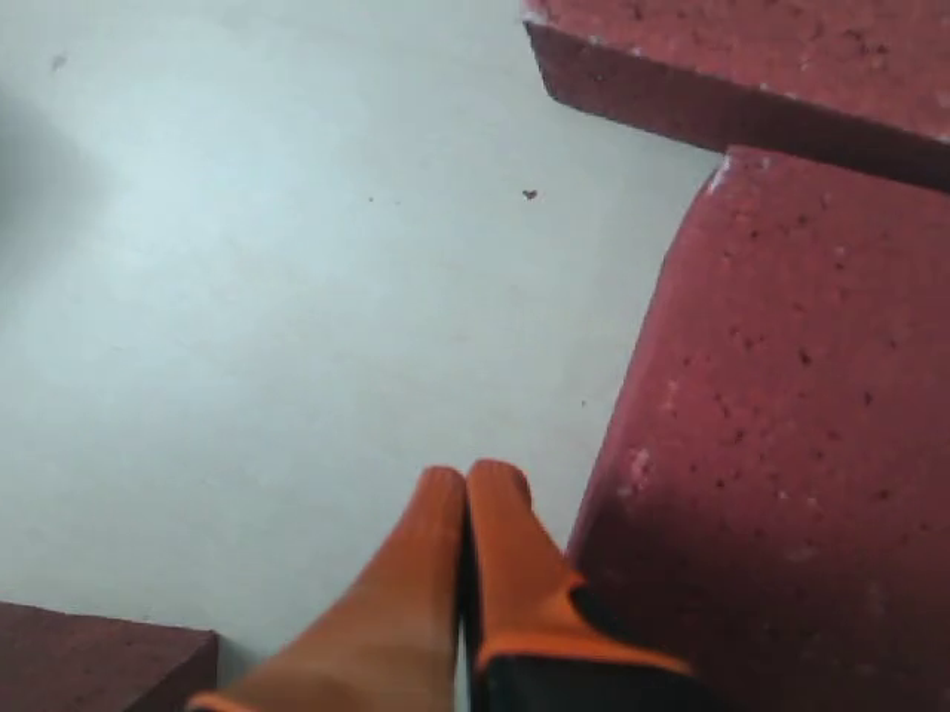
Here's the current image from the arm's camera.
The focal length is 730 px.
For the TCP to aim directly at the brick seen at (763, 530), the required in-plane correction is 1.9 inches right and 0.1 inches down.
